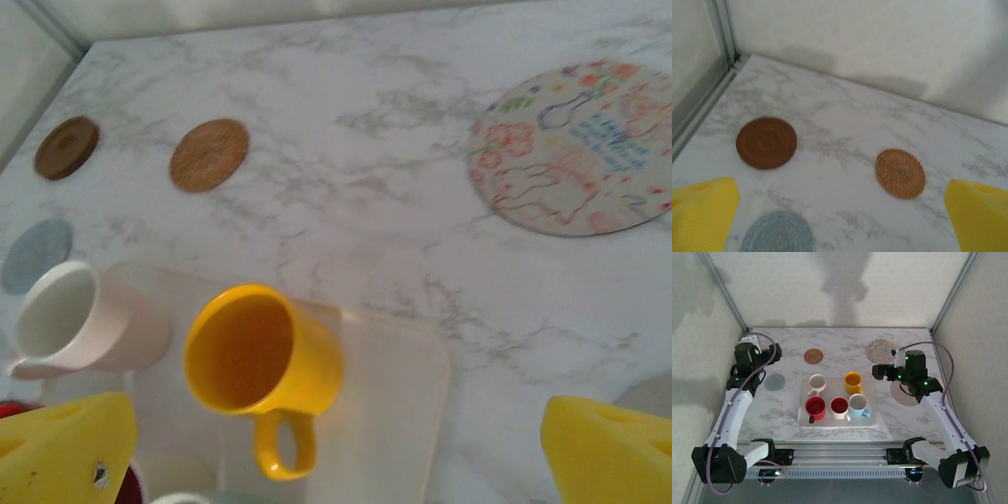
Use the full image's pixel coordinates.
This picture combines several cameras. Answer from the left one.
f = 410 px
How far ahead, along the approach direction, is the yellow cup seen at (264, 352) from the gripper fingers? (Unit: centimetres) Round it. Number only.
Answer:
21
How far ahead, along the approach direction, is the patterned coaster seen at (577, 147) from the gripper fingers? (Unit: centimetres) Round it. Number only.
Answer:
28
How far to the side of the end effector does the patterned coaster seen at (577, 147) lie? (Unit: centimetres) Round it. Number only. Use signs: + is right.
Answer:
20
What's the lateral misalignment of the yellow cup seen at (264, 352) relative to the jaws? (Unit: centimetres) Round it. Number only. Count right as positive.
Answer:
-6
